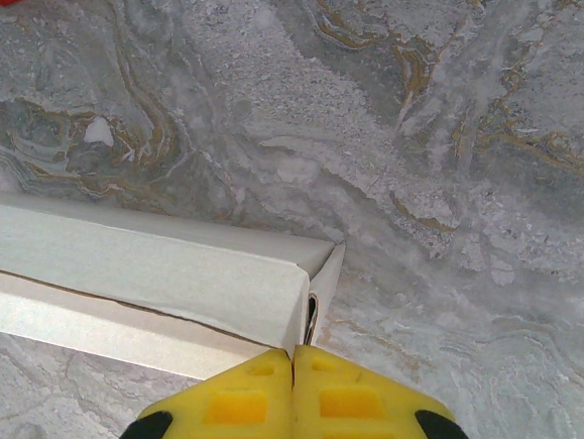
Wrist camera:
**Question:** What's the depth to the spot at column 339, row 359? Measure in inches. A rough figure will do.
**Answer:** From the lens, the spot at column 339, row 359 is about 3 inches away.

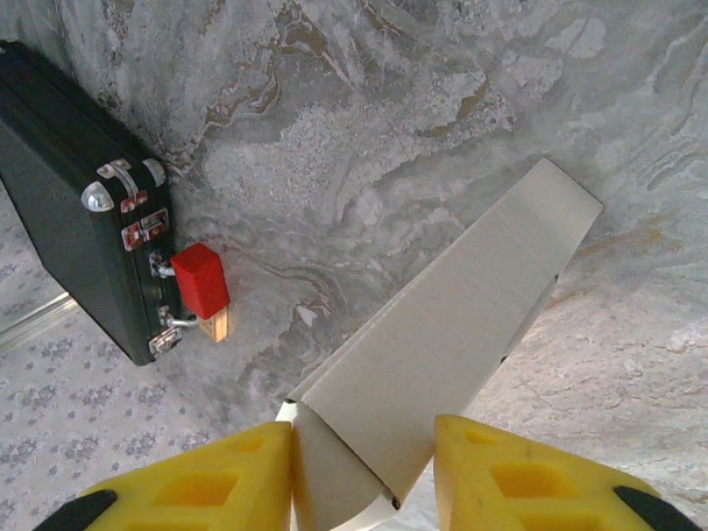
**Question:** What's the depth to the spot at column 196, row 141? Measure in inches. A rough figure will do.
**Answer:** From the lens, the spot at column 196, row 141 is about 12 inches away.

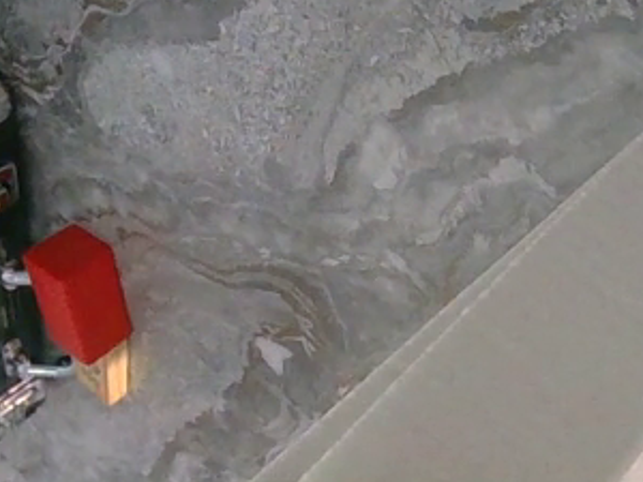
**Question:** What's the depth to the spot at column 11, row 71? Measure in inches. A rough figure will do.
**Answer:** From the lens, the spot at column 11, row 71 is about 14 inches away.

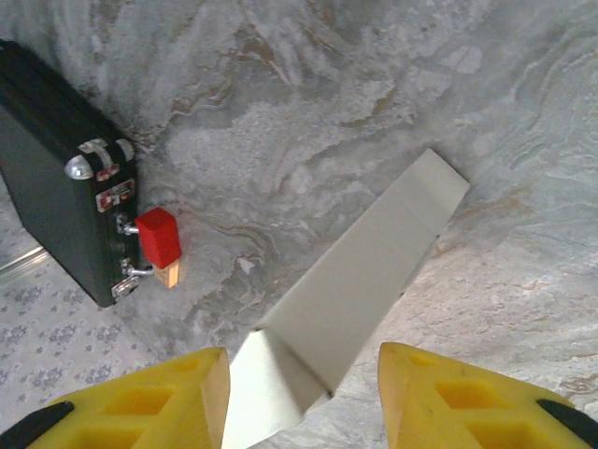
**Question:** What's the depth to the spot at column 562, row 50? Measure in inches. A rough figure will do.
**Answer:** From the lens, the spot at column 562, row 50 is about 5 inches away.

